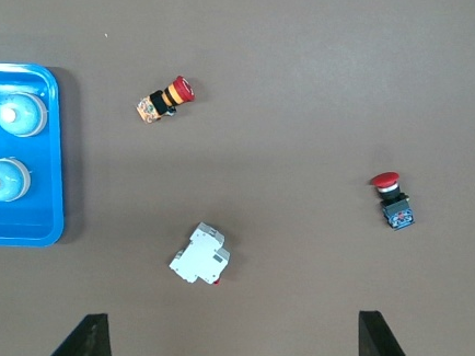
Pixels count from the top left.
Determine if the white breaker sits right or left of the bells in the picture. right
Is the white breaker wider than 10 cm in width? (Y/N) N
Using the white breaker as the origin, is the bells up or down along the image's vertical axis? up
